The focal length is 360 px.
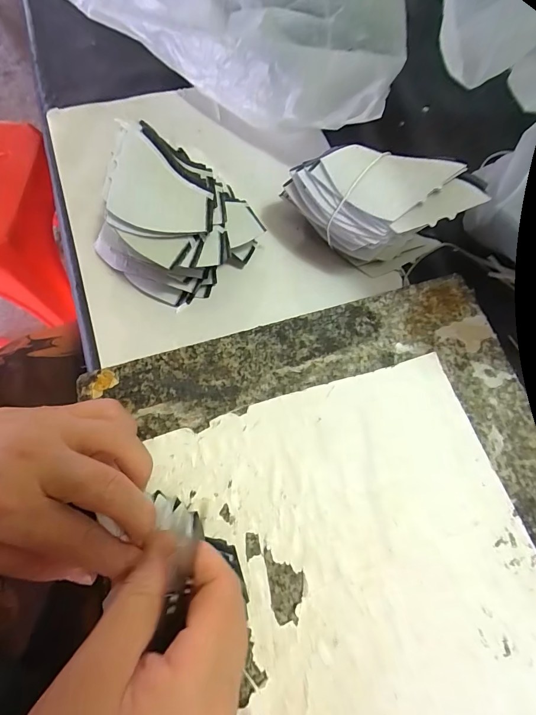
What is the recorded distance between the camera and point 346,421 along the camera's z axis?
246 millimetres

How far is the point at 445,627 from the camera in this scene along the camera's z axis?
0.688 feet

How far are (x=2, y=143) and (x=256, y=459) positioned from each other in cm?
82.1

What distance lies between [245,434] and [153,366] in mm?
81

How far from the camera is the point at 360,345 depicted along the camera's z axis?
0.872ft

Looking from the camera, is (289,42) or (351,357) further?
(289,42)

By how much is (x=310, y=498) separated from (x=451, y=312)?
0.172 meters

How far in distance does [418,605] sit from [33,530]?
213mm

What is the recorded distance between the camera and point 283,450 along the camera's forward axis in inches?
9.51

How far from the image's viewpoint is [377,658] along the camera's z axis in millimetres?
204

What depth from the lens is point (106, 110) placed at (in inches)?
14.68

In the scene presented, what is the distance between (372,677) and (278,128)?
41.8 centimetres

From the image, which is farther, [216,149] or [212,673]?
[216,149]

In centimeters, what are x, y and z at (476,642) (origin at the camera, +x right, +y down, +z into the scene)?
(11.9, 16.3, 20.8)

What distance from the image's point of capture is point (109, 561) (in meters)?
0.189

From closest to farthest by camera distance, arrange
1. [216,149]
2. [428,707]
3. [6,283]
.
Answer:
[428,707] → [216,149] → [6,283]

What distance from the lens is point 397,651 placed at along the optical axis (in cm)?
20.5

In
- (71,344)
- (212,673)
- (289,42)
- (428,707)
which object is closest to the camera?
(212,673)

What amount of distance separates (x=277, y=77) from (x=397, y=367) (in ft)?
0.871

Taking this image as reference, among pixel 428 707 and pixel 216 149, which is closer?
pixel 428 707

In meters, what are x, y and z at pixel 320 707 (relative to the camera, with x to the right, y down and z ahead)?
(0.029, 0.191, 0.198)

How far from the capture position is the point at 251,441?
24.2 centimetres

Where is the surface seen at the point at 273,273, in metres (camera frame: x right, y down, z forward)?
(0.005, -0.076, 0.329)
